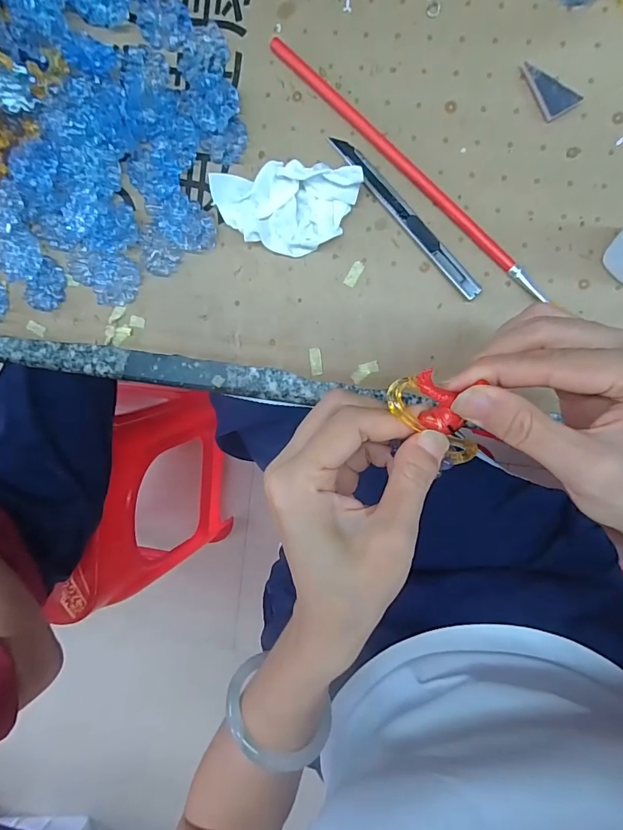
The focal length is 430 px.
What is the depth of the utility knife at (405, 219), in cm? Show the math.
Edge pixels: (333, 137), (476, 297)
Real size across the view ≈ 13.9 cm
Size in the image = √((476 - 333)² + (297 - 137)²) = 215 px
Depth = focal length · real size / size in the image = 430 · 13.9 / 215 = 27.8 cm
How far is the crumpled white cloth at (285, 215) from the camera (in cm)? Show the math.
Edge pixels: (208, 181), (363, 181)
Real size across the view ≈ 10.1 cm
Size in the image = 363 - 208 = 155 px
Depth = focal length · real size / size in the image = 430 · 10.1 / 155 = 28.0 cm
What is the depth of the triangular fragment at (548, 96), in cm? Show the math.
Edge pixels: (520, 67), (578, 105)
Real size across the view ≈ 4.2 cm
Size in the image = √((578 - 520)² + (105 - 67)²) = 69 px
Depth = focal length · real size / size in the image = 430 · 4.2 / 69 = 26.2 cm
